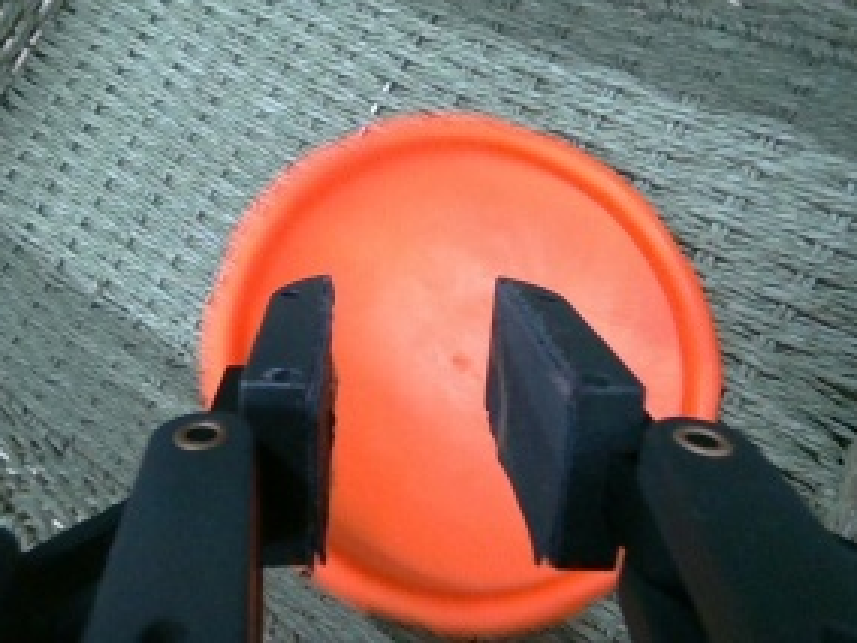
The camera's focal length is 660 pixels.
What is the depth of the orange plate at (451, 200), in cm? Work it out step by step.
True size ≈ 15.4 cm
Edges: (320, 581), (580, 152)
Apparent size = √((580 − 320)² + (581 − 152)²) = 502 px
Distance = focal length × true size ÷ apparent size = 660 × 15.4 ÷ 502 = 20.2 cm
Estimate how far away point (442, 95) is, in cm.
24.8
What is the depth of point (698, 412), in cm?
17.8
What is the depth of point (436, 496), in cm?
20.0
